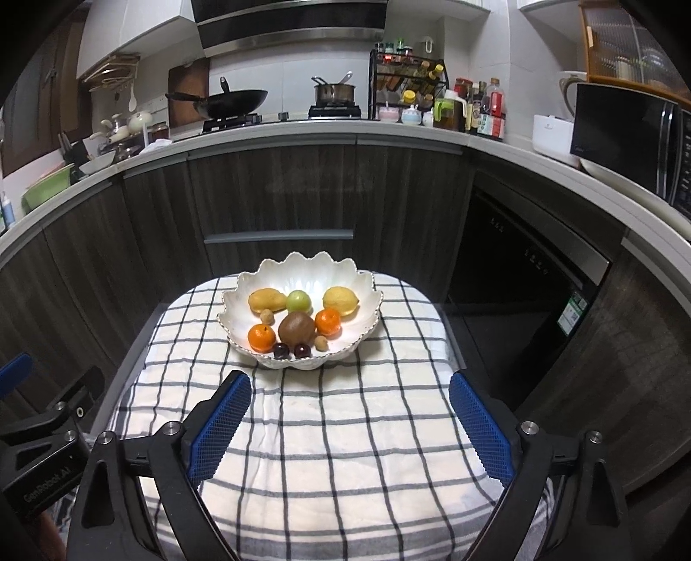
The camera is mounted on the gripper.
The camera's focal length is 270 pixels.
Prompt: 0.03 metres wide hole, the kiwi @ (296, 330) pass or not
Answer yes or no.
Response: No.

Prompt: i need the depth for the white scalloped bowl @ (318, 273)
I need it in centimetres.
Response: 56.3 centimetres.

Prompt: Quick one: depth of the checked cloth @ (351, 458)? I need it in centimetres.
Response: 29.7 centimetres.

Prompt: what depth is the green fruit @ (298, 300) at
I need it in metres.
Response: 0.480 metres.

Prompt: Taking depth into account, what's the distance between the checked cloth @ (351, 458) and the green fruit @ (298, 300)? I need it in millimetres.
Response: 287 millimetres.

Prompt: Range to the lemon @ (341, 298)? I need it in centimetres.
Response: 47.0 centimetres.

